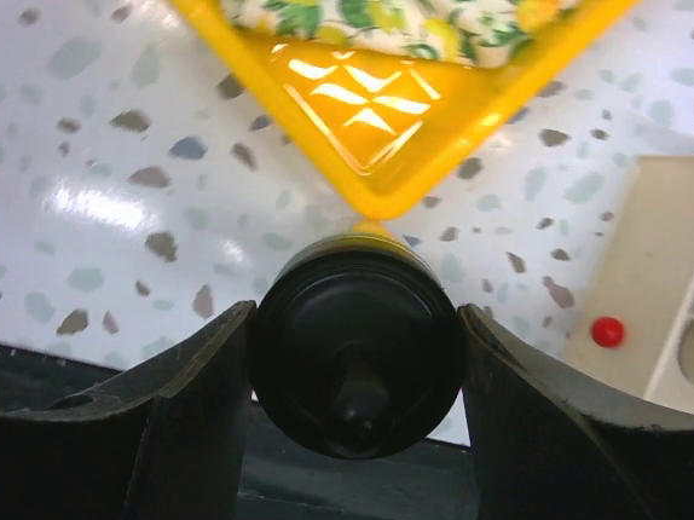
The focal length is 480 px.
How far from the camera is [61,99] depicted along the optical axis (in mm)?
251

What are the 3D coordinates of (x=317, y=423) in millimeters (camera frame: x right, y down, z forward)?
(-8, 44, 128)

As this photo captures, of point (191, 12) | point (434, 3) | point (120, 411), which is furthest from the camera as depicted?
point (434, 3)

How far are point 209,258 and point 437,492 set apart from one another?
0.738 feet

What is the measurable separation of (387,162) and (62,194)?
0.588 feet

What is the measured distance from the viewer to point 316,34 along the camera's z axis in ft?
0.80

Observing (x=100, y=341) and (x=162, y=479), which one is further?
(x=100, y=341)

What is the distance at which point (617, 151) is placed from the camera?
0.30m

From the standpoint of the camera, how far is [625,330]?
27.5 cm

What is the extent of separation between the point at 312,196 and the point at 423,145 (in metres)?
0.07

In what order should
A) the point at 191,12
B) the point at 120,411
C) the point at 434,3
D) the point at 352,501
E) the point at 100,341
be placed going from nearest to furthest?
the point at 120,411
the point at 191,12
the point at 434,3
the point at 100,341
the point at 352,501

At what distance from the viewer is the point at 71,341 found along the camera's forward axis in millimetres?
280

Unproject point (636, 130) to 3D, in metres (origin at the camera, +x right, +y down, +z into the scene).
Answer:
(0.185, -0.083, 0.296)

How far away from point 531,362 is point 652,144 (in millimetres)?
276

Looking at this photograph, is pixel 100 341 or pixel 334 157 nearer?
pixel 334 157

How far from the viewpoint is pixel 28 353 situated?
0.28 m

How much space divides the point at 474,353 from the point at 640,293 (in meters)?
0.20

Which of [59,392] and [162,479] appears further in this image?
[59,392]

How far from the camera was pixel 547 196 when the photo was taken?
298 millimetres

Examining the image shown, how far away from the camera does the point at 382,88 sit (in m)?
0.27

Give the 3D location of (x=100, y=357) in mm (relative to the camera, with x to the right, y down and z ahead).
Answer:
(-145, 58, 284)

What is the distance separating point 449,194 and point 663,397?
8.94 inches

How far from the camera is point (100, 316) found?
0.28 metres
